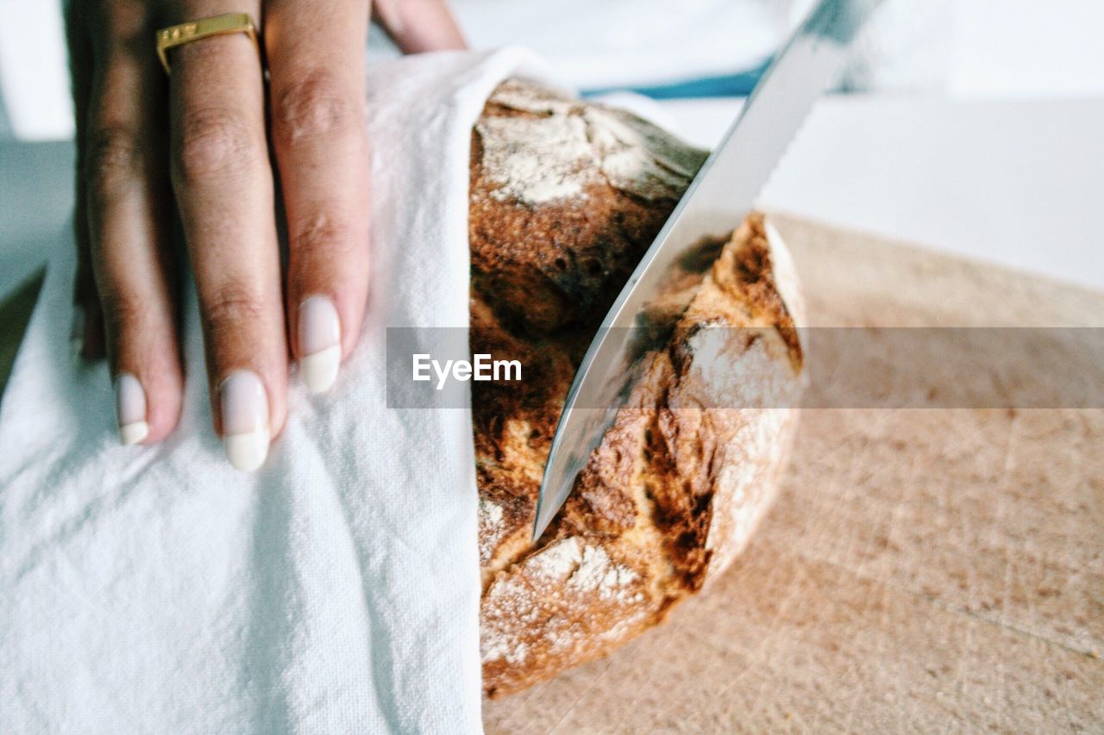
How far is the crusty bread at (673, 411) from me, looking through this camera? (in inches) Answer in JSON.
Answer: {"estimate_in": 8.0}
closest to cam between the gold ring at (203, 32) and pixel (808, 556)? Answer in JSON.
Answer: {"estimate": "gold ring at (203, 32)"}
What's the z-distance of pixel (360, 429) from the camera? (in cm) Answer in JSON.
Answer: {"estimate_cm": 18.8}
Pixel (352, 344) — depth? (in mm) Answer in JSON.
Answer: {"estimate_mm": 195}
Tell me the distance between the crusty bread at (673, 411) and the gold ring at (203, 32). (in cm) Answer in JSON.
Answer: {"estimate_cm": 12.9}
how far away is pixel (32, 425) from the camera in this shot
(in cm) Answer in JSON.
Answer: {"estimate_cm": 20.8}
